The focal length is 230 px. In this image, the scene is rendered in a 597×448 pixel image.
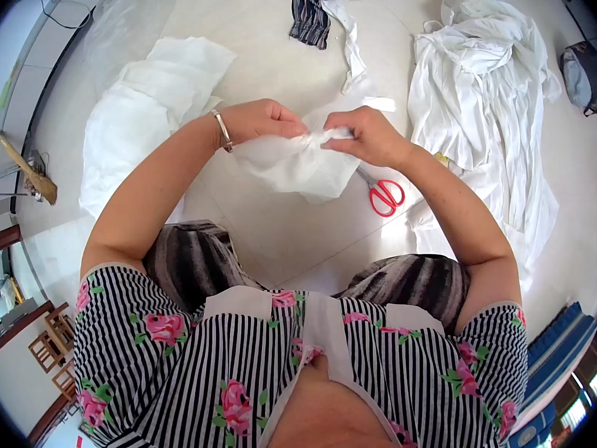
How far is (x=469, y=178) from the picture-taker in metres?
0.52

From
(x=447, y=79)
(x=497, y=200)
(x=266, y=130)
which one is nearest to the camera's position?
(x=266, y=130)

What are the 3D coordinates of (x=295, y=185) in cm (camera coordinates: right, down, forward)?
(-0.5, -5.9, 34.7)

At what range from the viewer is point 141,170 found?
0.780ft

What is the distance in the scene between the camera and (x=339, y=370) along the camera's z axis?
18.9cm

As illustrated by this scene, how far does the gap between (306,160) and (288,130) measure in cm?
5.5

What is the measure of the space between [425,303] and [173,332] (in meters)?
0.28

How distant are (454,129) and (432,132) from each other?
77 mm

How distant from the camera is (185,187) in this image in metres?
0.28

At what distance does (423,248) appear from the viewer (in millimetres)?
596

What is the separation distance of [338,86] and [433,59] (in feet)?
1.03

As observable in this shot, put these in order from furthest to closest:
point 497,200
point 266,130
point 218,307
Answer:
point 497,200, point 266,130, point 218,307

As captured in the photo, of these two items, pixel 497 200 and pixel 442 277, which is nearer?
pixel 442 277

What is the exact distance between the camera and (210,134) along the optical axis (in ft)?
0.85

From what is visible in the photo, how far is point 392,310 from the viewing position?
23.4cm

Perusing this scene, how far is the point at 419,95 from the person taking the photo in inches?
19.63

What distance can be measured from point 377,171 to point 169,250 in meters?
0.53

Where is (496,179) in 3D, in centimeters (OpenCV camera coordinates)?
(63.9, -13.1, 52.2)

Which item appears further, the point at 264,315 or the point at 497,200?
the point at 497,200

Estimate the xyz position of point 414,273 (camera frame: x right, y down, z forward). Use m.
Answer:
(0.161, 0.071, 0.284)

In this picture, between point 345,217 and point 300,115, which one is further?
point 345,217

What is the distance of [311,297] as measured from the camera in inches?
11.14

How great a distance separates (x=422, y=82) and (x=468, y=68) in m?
0.17
